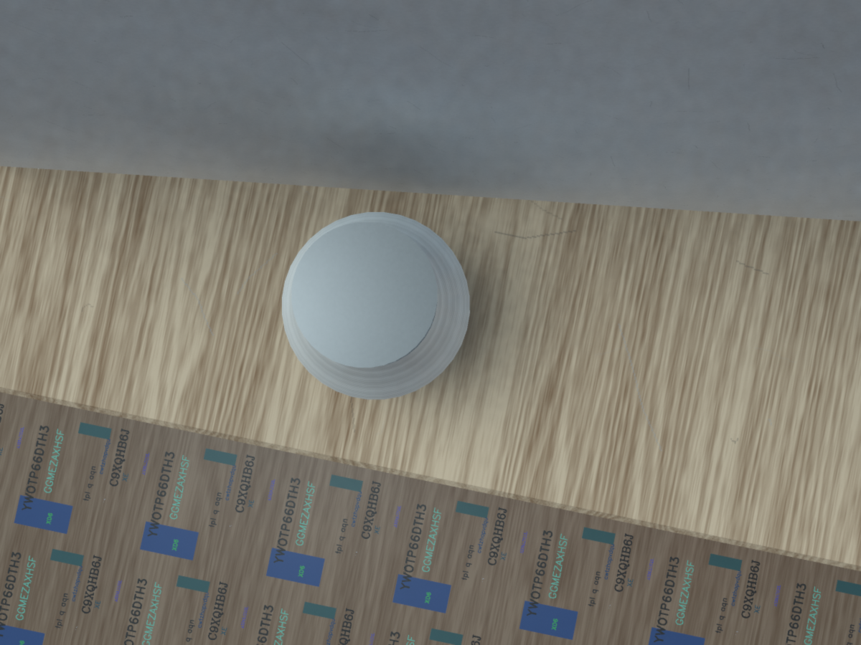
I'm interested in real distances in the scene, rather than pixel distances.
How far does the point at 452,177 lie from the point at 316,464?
1.011 metres

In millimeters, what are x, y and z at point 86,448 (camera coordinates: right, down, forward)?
(-463, 170, 1263)

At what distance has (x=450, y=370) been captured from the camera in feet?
1.053

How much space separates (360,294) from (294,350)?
1.75 inches

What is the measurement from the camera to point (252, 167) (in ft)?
0.973

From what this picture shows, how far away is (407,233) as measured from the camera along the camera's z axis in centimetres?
21.9

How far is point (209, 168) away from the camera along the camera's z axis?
0.302 meters

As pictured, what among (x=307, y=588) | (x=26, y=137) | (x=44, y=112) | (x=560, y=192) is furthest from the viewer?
(x=307, y=588)

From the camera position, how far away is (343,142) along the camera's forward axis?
25.3cm

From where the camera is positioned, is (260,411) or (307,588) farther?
(307,588)

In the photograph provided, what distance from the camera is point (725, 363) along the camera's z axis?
32.1 cm

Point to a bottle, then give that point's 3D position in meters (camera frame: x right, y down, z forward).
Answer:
[375, 305], at (-0.011, -0.003, 0.192)

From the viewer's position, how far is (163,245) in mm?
323

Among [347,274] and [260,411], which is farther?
[260,411]

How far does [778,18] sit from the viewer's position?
14.7 centimetres

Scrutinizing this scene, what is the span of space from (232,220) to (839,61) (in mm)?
212

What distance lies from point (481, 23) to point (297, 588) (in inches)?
46.69

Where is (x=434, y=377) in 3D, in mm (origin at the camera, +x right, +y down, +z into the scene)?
(1, 13, 230)
